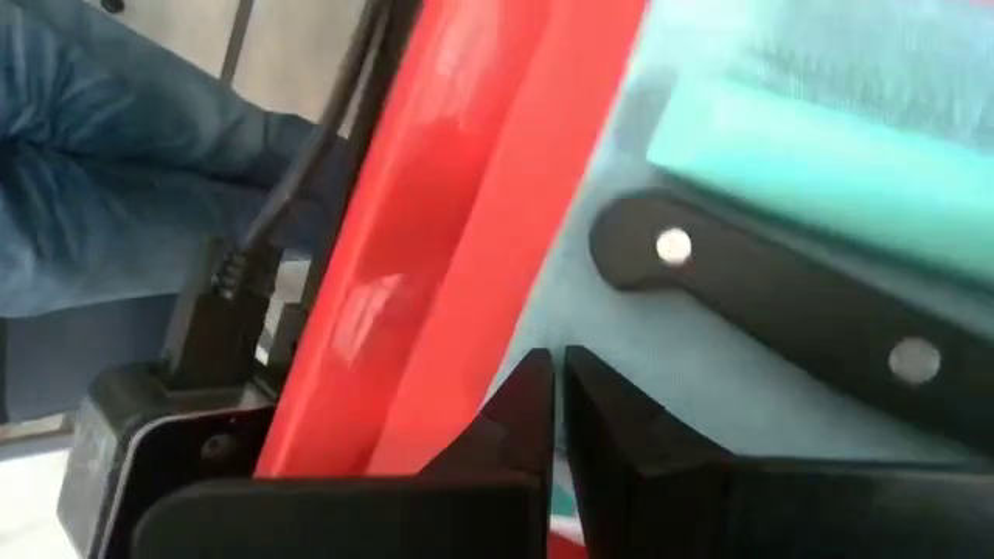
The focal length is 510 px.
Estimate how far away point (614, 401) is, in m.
0.077
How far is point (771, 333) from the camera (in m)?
0.087
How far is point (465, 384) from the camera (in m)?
0.125
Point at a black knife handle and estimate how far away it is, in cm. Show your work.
Location: (898, 357)
Edges: (784, 358), (827, 266)
Size in the image = sqrt((827 - 784)^2 + (358 - 266)^2) = 102 px
Actual size ≈ 1.7 cm
Depth = focal length * actual size / size in the image = 510 * 1.7 / 102 = 8.5 cm
